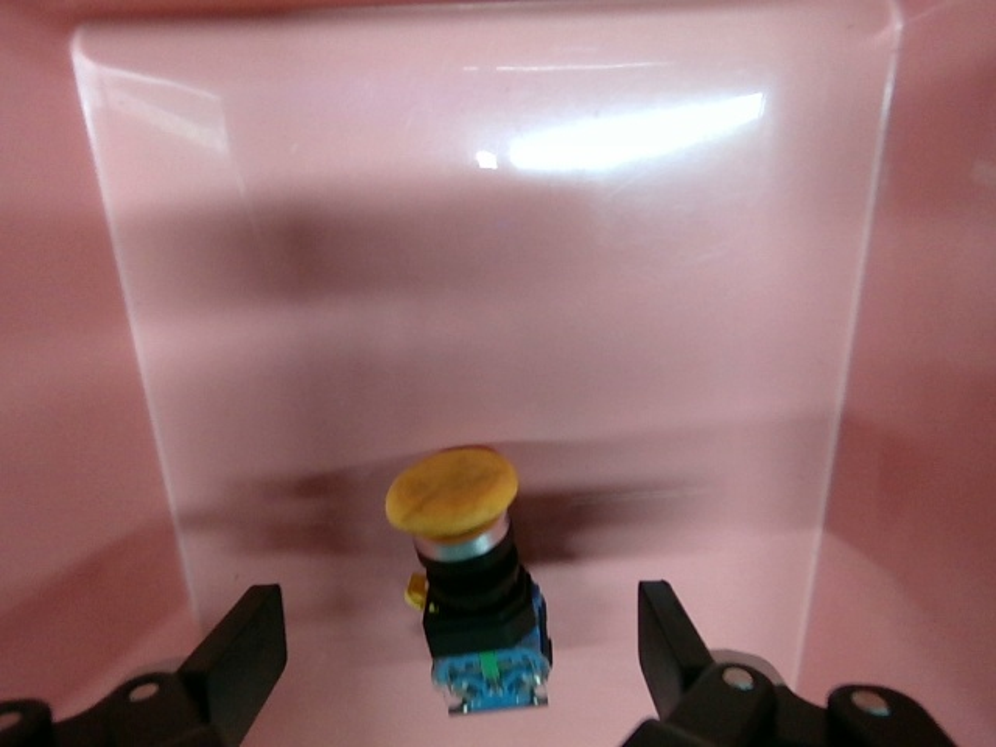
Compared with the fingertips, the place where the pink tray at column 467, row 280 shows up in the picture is higher.
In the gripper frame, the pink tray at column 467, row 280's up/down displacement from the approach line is 3.4 inches up.
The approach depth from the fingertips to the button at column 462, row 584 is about 0.6 inches.
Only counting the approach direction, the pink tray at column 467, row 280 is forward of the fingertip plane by 1.2 inches.
